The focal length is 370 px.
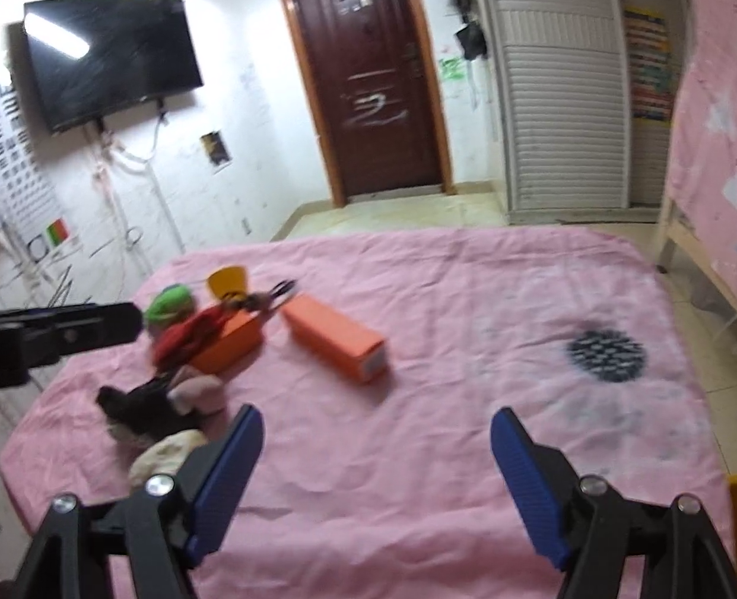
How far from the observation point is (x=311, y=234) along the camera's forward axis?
2422mm

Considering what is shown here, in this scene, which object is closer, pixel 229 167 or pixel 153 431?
pixel 153 431

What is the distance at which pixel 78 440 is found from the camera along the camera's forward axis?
0.704 feet

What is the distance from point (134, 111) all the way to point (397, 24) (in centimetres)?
180.3

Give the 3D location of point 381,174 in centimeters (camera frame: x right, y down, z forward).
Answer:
(9.2, -93.2, 261.2)

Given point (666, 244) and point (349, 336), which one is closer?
point (349, 336)

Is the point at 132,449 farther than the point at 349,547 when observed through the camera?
Yes

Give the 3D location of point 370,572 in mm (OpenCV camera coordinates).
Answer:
(0, 111, 119)

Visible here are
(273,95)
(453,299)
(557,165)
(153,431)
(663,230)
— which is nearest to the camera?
(153,431)

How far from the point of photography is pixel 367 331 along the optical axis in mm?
223

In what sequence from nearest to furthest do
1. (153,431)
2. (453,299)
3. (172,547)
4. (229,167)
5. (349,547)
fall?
(172,547), (349,547), (153,431), (453,299), (229,167)

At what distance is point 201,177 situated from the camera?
1.612m

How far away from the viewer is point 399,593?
0.112 m

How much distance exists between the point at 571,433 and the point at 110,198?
1455 mm

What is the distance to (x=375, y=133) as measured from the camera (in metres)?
2.449

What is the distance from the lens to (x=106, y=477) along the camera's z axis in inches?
7.17

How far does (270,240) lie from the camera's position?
2.298 metres

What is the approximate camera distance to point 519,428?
0.312ft

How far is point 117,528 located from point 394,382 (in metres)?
0.177

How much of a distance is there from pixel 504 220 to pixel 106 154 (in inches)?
80.78

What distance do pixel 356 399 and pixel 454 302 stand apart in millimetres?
105

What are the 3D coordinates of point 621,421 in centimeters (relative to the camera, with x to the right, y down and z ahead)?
(13.3, 6.2, 15.0)

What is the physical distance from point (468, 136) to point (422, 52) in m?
0.671
